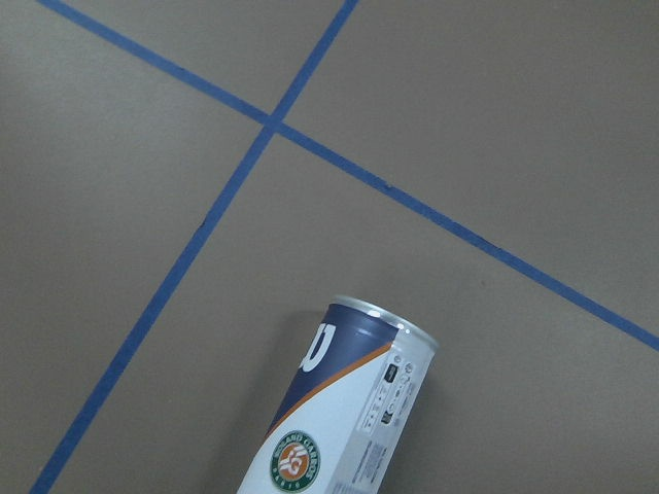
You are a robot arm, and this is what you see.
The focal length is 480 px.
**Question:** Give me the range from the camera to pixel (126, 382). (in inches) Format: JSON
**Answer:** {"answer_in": 12.5}

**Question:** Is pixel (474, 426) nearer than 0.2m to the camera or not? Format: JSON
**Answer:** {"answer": false}

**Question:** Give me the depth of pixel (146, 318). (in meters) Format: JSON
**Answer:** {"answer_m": 0.328}

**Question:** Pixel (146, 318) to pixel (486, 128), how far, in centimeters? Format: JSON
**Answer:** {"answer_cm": 30.8}

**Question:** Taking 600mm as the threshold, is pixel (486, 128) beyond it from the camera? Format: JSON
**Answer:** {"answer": false}

